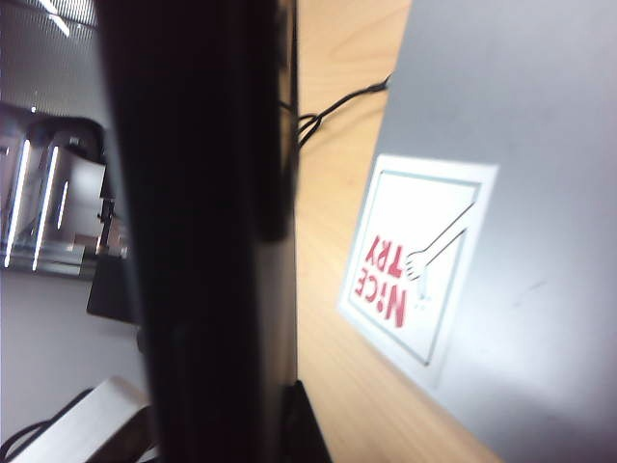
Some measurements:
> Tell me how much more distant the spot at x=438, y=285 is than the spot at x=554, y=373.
about 5.3 centimetres
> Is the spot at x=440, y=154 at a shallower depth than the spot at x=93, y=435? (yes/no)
no
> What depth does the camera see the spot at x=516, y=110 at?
about 16.0 centimetres
